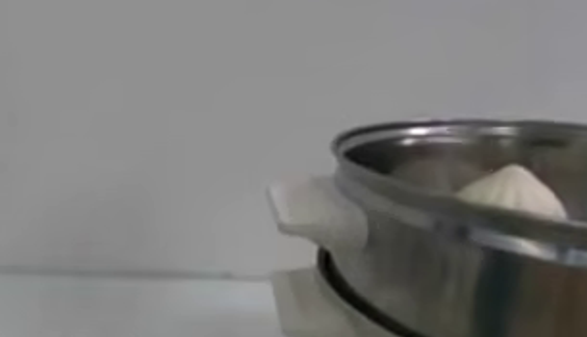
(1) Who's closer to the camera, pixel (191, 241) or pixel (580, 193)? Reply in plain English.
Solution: Going with pixel (580, 193).
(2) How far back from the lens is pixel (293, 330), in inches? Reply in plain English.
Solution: Maybe 13.7 inches.
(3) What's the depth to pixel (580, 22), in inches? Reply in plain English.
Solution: The camera is 27.9 inches from pixel (580, 22).
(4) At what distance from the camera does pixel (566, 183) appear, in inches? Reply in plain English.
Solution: Estimated at 19.4 inches.
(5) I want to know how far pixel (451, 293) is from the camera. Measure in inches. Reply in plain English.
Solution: Its depth is about 11.3 inches.
